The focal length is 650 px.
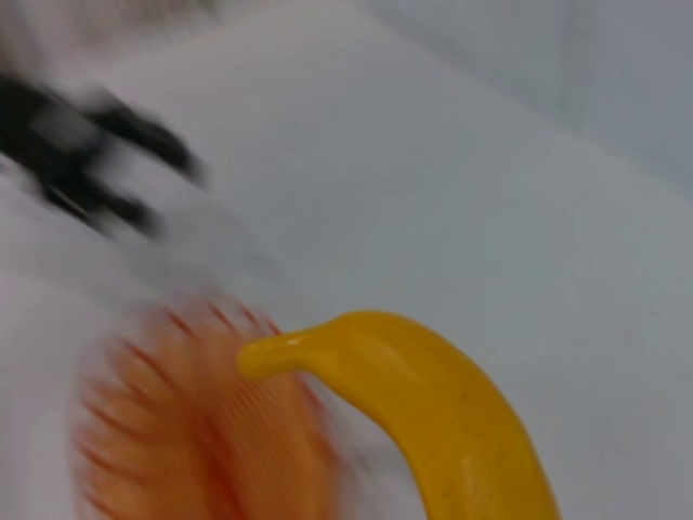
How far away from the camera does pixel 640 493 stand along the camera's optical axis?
0.348 m

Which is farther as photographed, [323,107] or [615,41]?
[323,107]

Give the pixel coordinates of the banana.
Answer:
[432, 417]

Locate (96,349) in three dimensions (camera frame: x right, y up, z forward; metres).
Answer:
(-0.181, -0.062, 0.466)

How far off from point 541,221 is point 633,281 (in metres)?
0.084

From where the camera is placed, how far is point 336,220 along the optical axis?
0.538 m

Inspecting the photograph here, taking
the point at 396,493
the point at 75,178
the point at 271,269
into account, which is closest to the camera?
the point at 396,493

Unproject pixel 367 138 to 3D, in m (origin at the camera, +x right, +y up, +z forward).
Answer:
(0.013, 0.117, 0.621)

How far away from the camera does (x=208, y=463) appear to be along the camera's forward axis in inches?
15.10

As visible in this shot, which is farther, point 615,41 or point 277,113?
point 277,113

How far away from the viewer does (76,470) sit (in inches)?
15.62

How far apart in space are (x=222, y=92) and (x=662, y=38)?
44.1 cm

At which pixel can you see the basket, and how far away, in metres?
[195,434], 0.397 metres

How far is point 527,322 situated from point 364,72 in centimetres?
38.6

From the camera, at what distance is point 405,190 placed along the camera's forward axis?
557mm

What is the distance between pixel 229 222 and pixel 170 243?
5.0 cm

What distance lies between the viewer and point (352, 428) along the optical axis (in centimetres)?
39.5

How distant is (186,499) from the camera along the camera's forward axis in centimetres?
36.7

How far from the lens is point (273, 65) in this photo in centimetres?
75.3
